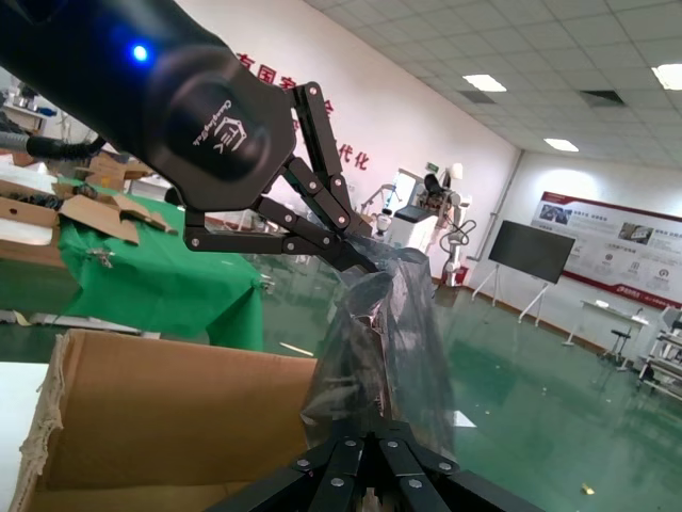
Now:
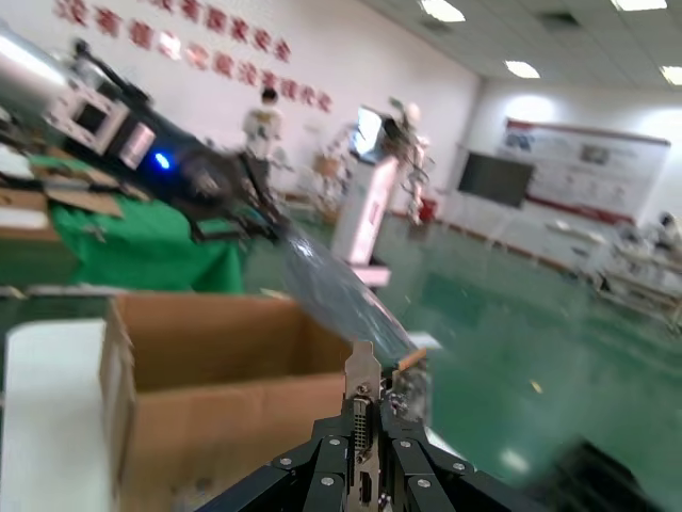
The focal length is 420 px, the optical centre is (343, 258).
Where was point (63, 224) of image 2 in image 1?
[68, 243]
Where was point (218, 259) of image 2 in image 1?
[239, 303]
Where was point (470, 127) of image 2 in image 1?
[505, 197]
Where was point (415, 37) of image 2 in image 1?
[454, 106]
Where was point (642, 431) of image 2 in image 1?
out of view
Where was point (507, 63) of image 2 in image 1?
[546, 136]
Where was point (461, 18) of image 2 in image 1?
[503, 89]
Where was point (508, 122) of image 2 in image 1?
[545, 194]
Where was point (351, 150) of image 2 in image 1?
[385, 210]
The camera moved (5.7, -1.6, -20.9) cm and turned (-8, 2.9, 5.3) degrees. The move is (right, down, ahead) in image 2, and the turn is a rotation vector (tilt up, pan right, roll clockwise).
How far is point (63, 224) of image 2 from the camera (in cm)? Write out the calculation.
Match in image 1: (68, 243)
Lens distortion: small
With the camera's turn undone = (68, 243) rotated by (8, -2.9, -5.3) degrees = (30, 210)
Disparity in x = 30 - 63 = -33 px
Pixels from centre = 30 - 343 = -313 px
Depth = (focal length * move right - pixels from centre * move ahead) / disparity = (420 * 5.7 - (-313) * (-20.9)) / (-33) = (2394 - 6541.7) / (-33) = -4147.7 / (-33) = 125.7 cm
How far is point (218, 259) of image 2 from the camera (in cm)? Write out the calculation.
Match in image 1: (239, 303)
Lens distortion: small
With the camera's turn undone = (239, 303) rotated by (8, -2.9, -5.3) degrees = (219, 255)
Disparity in y = 255 - 259 = -4 px, too small to triangulate
Depth by eye: about 162.1 cm
